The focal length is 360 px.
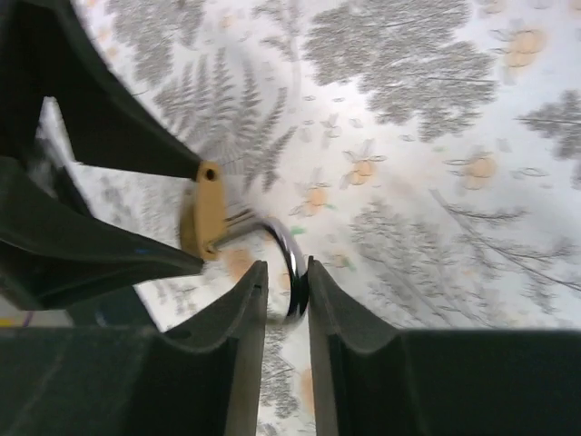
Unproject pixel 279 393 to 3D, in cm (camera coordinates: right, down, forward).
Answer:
(-0.8, 12.0, 24.9)

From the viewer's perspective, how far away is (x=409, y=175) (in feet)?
0.641

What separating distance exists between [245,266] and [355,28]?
0.173m

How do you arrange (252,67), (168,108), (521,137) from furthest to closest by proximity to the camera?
(168,108) → (252,67) → (521,137)

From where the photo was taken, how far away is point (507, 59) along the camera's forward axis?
0.552ft

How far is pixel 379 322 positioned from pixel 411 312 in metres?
0.124

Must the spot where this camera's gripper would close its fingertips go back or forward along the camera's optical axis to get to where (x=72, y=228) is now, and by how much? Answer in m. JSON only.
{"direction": "back", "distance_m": 0.021}

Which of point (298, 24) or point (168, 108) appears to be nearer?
point (298, 24)

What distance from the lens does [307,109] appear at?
0.231m

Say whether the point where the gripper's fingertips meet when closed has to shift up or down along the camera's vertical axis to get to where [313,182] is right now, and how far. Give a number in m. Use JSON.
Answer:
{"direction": "up", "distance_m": 0.045}

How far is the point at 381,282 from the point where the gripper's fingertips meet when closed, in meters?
0.080

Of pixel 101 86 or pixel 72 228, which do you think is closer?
pixel 72 228

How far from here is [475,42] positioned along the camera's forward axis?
17.6 centimetres

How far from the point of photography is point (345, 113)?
21.6 cm

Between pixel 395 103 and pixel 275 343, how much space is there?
0.174 metres

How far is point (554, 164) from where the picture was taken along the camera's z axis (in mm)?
159

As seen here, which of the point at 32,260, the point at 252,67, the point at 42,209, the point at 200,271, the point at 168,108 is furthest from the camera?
the point at 168,108

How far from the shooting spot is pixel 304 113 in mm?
232

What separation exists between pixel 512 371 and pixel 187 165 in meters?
0.206

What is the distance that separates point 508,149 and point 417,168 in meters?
0.043

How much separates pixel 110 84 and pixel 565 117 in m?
0.208

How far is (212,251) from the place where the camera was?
0.632ft

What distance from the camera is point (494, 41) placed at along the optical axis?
6.73 inches

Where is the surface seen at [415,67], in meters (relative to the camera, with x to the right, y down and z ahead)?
(0.068, -0.084, 0.192)

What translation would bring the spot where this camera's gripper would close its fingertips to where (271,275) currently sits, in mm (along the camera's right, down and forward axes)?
(-12, 18, 101)

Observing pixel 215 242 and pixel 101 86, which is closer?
pixel 101 86

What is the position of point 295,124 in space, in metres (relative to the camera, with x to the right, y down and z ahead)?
(0.003, -0.064, 0.236)
